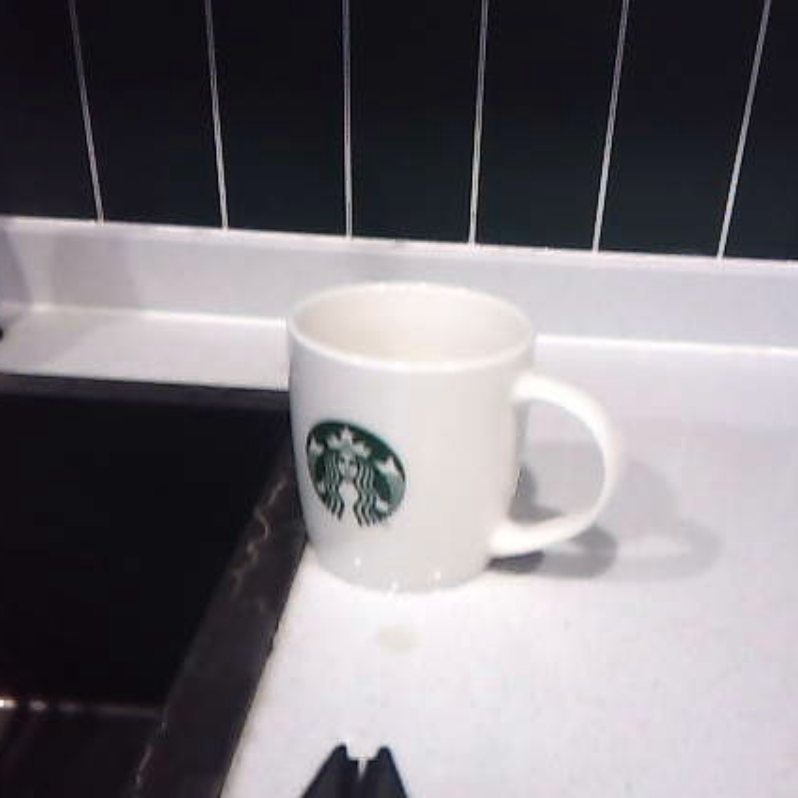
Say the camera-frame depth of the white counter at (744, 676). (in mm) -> 277 mm, roughly.
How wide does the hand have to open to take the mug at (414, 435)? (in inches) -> 4.2 in
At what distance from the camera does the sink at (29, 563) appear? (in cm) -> Depth: 47.4 cm.
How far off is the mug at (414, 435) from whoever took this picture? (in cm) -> About 27.2 cm from the camera.
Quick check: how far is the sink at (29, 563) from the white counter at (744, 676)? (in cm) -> 38.2 cm
